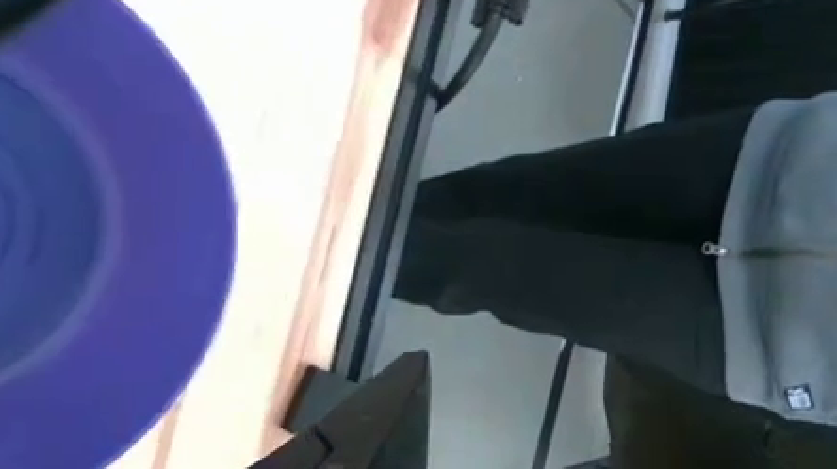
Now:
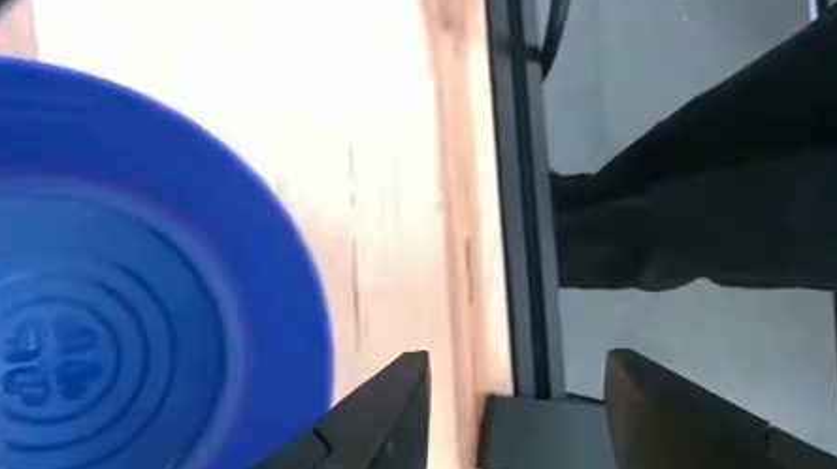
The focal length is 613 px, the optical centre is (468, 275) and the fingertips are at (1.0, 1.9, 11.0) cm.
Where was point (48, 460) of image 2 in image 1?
out of view
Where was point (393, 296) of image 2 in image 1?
[259, 258]
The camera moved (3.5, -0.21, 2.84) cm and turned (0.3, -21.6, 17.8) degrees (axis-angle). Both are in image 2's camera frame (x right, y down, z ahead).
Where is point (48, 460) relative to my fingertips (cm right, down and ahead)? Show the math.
Match in image 1: out of view, so can't triangulate
Depth by eye ≈ 15.3 cm
Right of the camera = (x − centre x) × depth / focal length = (48 − 468) × 15.3 / 613 = -10.5 cm
Down from the camera = (y − centre y) × depth / focal length = (460 − 275) × 15.3 / 613 = 4.6 cm
From the fingertips = (right, down, depth) − fingertips = (-10.5, 4.6, 15.3) − (1.0, 1.9, 11.0) = (-11.5, 2.7, 4.3) cm
Would closing now pinch that exact spot? no
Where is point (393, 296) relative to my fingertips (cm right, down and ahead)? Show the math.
Match in image 1: (259, 258)
Lens distortion: small
With the camera's turn undone = (259, 258) rotated by (-0.3, 21.6, -17.8) degrees = (499, 289)
Parallax in x = 499 − 393 = 106 px
Pixels from centre = 499 − 468 = 31 px
Depth = (focal length × move right − pixels from centre × move ahead) / parallax = (613 × 3.5 − 31 × 2.84) / 106 = (2145.5 − 88.04) / 106 = 2057.46 / 106 = 19.4 cm
Right of the camera = (x − centre x) × depth / focal length = (393 − 468) × 19.4 / 613 = -2.4 cm
Down from the camera = (y − centre y) × depth / focal length = (296 − 275) × 19.4 / 613 = 0.7 cm
From the fingertips = (right, down, depth) − fingertips = (-2.4, 0.7, 19.4) − (1.0, 1.9, 11.0) = (-3.4, -1.2, 8.4) cm
Would closing now pinch that exact spot? no
